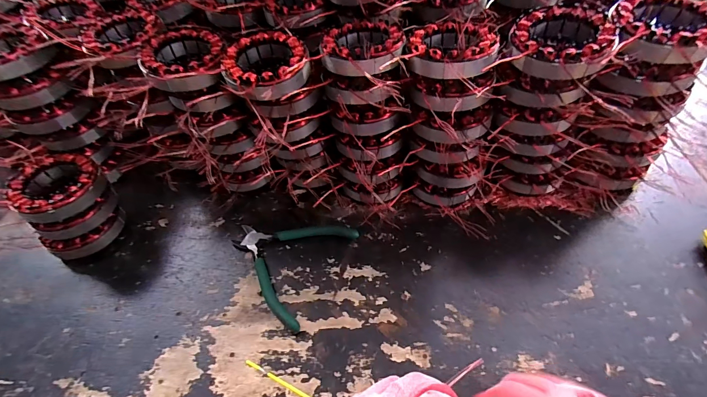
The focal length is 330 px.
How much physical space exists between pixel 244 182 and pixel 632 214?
482mm

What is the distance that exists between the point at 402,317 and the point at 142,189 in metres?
0.383

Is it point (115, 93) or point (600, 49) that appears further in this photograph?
point (115, 93)

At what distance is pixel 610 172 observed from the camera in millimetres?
393

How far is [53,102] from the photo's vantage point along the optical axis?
400 mm

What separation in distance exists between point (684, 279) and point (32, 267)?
2.405ft

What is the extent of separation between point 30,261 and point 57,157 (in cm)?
13.6

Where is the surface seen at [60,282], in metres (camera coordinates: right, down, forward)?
(-0.349, 0.100, 0.395)

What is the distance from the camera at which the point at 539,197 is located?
41.6 centimetres

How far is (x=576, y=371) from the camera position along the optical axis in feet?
0.964

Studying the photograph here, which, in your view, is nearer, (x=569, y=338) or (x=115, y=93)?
(x=569, y=338)

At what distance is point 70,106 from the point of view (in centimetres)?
41.3

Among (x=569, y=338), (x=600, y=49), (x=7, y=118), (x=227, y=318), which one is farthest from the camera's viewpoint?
(x=7, y=118)

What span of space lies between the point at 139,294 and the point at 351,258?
0.244 meters

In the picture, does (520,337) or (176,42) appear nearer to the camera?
(520,337)

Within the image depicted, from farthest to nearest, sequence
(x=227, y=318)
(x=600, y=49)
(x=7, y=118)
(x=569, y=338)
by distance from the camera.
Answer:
(x=7, y=118)
(x=227, y=318)
(x=569, y=338)
(x=600, y=49)

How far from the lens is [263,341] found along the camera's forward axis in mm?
334

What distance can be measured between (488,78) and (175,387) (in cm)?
42.1

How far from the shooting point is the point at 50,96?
39.5 cm

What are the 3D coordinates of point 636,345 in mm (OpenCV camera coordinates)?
(259, 134, 304)

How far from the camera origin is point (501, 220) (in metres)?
0.405

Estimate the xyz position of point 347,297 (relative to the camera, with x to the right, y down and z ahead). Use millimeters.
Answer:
(-6, 107, 358)

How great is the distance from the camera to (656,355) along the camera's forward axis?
0.973 feet
